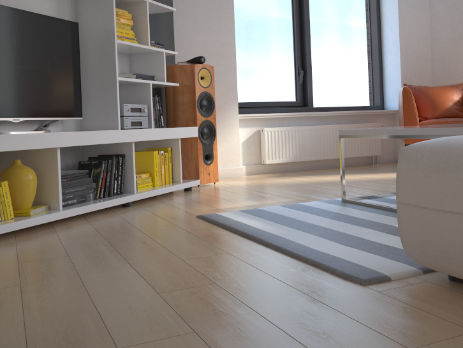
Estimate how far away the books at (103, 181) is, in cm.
358.5
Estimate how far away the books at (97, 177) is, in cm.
355.9
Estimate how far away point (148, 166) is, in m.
4.136
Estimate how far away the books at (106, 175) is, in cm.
361.5
